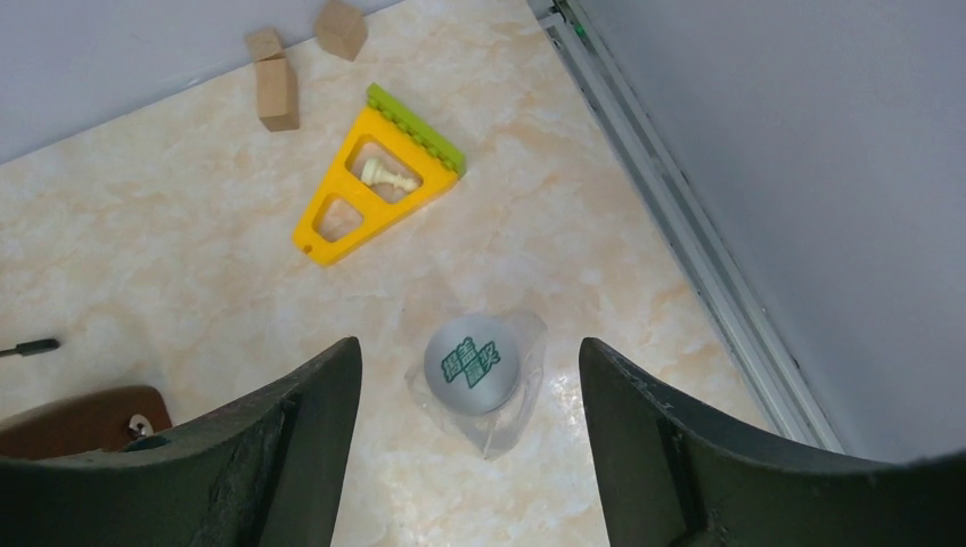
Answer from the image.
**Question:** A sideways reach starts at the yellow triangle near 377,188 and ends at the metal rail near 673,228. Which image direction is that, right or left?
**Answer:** right

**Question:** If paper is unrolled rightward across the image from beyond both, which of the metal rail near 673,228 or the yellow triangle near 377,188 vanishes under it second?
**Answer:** the metal rail

